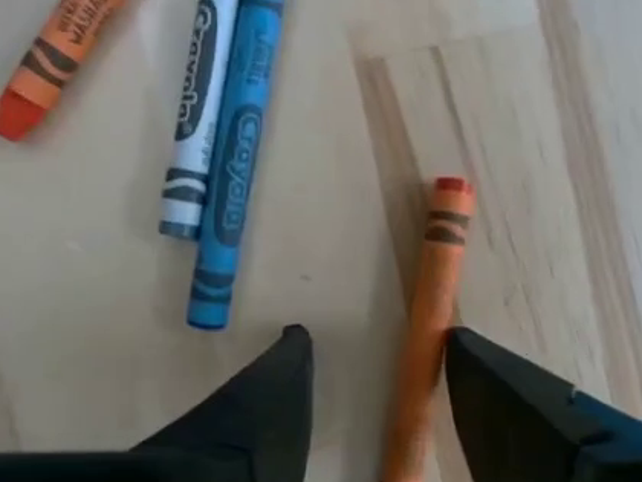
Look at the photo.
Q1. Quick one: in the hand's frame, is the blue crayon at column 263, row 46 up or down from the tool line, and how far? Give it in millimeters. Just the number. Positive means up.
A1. 61

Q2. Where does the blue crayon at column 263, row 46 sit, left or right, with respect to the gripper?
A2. left

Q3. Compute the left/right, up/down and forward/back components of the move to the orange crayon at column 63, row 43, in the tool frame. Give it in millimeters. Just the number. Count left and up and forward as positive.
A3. (65, 62, 10)

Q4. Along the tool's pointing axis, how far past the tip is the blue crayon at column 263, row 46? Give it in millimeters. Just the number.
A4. 13

